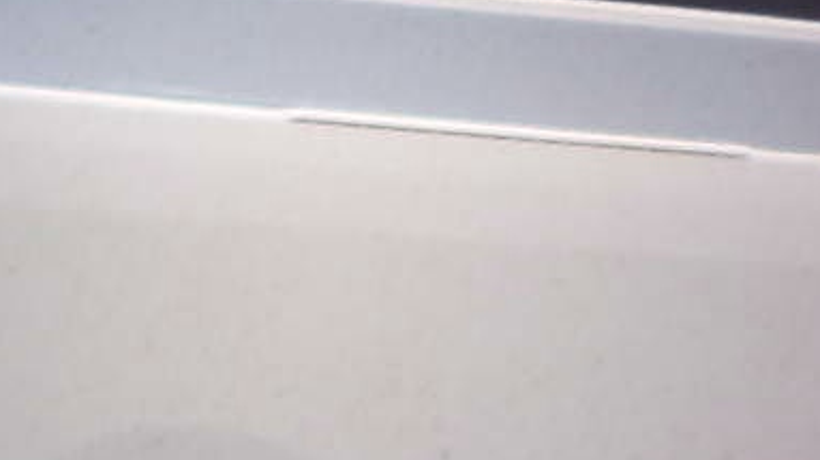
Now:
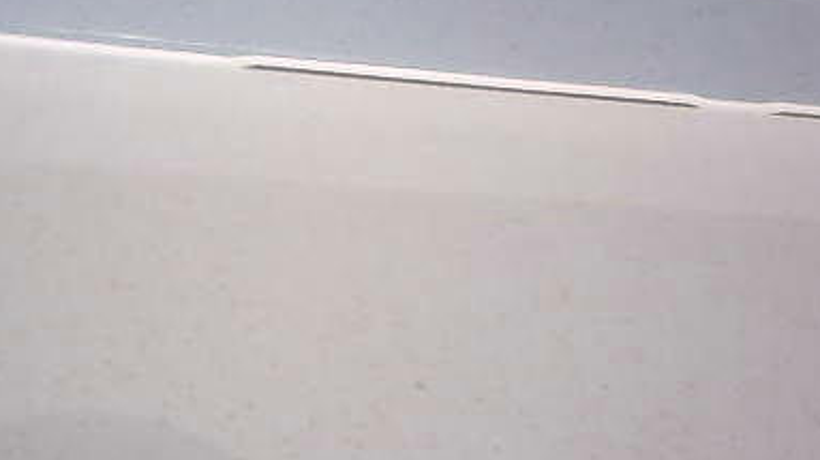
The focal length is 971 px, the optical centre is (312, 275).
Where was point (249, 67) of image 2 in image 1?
[294, 120]
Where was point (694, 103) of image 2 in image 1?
[745, 155]
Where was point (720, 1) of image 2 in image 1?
[774, 52]
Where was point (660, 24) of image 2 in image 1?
[711, 76]
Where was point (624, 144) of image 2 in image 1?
[671, 199]
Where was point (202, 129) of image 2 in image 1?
[243, 185]
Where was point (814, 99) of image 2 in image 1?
out of view
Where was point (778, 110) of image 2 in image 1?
out of view
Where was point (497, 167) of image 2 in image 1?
[538, 224]
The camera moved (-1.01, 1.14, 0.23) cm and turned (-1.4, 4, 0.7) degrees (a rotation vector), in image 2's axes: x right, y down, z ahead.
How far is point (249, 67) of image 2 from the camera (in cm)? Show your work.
In image 1: (294, 120)
Lens distortion: small
Corrected for the turn = (294, 120) rotated by (1.4, -4, -0.7) degrees = (224, 96)
Shift in y = 96 - 67 = 29 px
Pixels from centre = 96 - 275 = -179 px
Depth = (focal length * move down - pixels from centre * move ahead) / shift = (971 * 1.14 - (-179) * 0.23) / 29 = (1106.94 - (-41.17)) / 29 = 1148.11 / 29 = 39.6 cm
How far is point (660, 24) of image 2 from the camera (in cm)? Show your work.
In image 1: (711, 76)
Lens distortion: small
Corrected for the turn = (711, 76) rotated by (1.4, -4, -0.7) degrees = (633, 52)
Shift in y = 52 - 24 = 28 px
Pixels from centre = 52 - 275 = -223 px
Depth = (focal length * move down - pixels from centre * move ahead) / shift = (971 * 1.14 - (-223) * 0.23) / 28 = (1106.94 - (-51.29)) / 28 = 1158.23 / 28 = 41.4 cm
